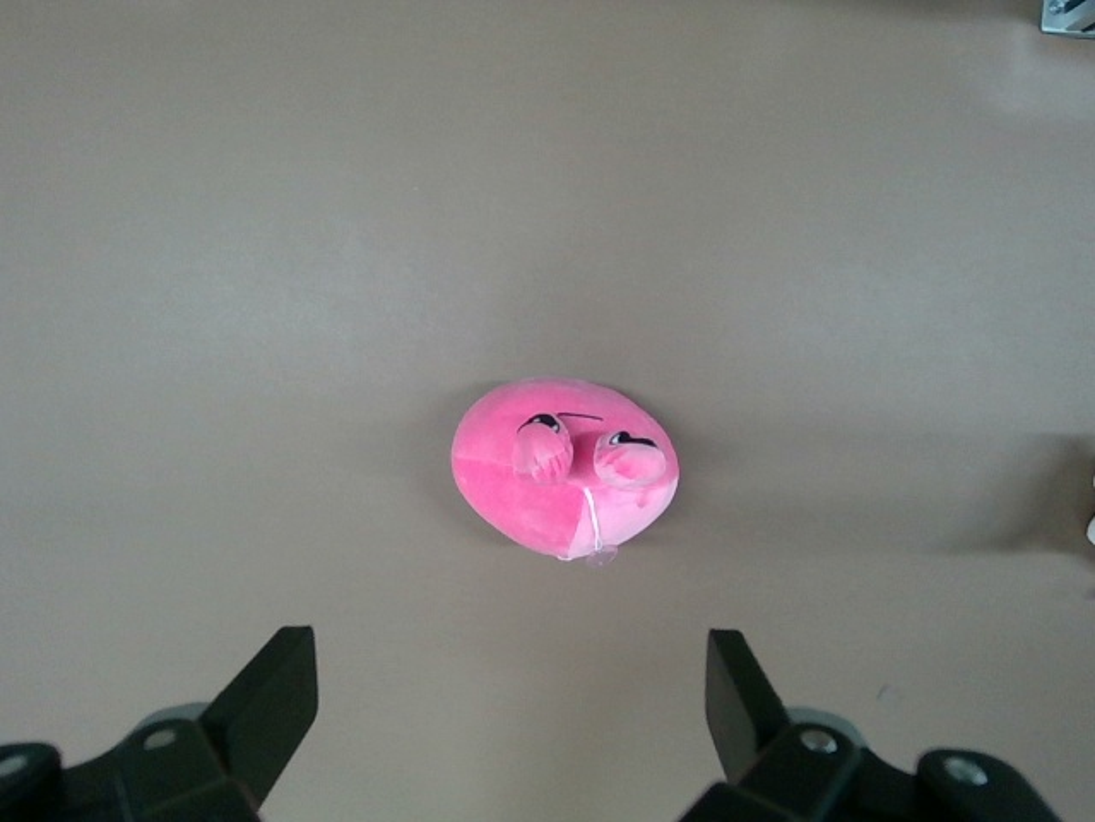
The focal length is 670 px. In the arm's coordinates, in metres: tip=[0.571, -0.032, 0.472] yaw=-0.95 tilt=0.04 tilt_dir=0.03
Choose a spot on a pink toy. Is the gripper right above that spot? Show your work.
Pink toy: at (565, 468)
Spot straight below the gripper: (529, 481)
Gap right in the image ≈ 0.026 m
Gap up in the image ≈ 0.010 m
Image right, in the arm's axes = (cos(yaw), sin(yaw)) = (cos(-0.95), sin(-0.95)) = (0.582, -0.813)
Image up, in the arm's axes = (-sin(yaw), cos(yaw)) = (0.813, 0.582)
Move = gap right * image right + gap up * image up = 0.026 * (0.582, -0.813) + 0.010 * (0.813, 0.582) = (0.023, -0.015) m
New position = tip + move = (0.571, -0.032) + (0.023, -0.015) = (0.594, -0.047) m
Distance to move = sqrt(0.023^2 + (-0.015)^2) = 0.027 m
Lined up (within 0.02 m)? 0.027 >= 0.02, so no
